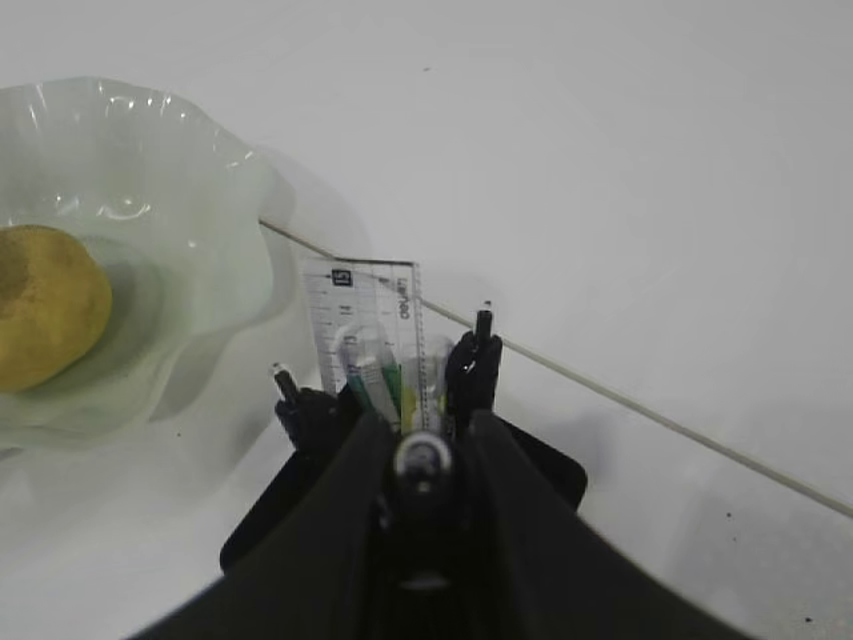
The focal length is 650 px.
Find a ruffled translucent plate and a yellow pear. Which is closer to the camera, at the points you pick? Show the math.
Ruffled translucent plate: pixel (123, 166), depth ≈ 35.5 cm
Yellow pear: pixel (55, 290), depth ≈ 27.4 cm
Compare the depths: 27.4 < 35.5
Closer to the camera: yellow pear
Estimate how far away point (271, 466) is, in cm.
28.6
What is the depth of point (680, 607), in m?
0.064
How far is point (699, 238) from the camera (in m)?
0.369
